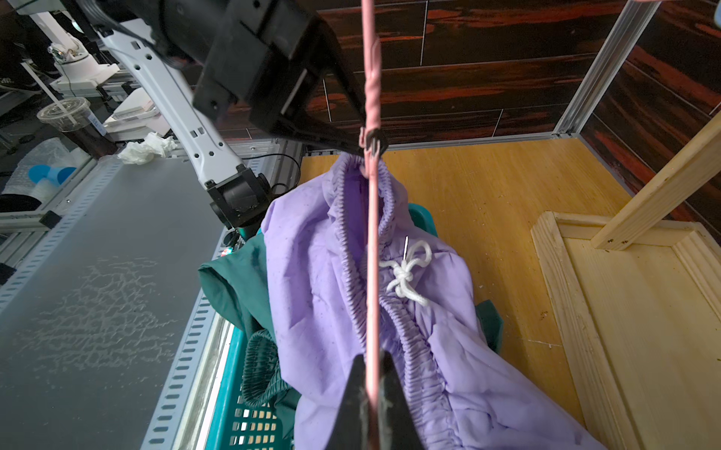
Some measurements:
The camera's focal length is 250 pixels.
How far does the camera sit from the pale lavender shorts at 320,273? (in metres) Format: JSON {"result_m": 0.236}
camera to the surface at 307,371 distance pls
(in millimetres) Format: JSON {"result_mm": 222}
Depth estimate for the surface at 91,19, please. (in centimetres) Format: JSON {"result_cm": 27.0}
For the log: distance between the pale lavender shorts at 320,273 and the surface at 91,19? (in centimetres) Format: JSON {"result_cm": 35.5}
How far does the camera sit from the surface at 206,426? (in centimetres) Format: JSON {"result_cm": 32.8}
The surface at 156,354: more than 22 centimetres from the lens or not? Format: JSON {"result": true}
